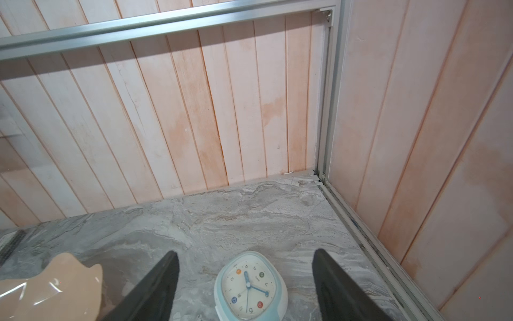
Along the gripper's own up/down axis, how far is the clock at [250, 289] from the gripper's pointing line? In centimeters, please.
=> Down: 19.2 cm
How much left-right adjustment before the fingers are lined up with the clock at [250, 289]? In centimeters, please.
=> Right: 0.4 cm
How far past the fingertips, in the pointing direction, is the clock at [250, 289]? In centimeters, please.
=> About 9.4 cm
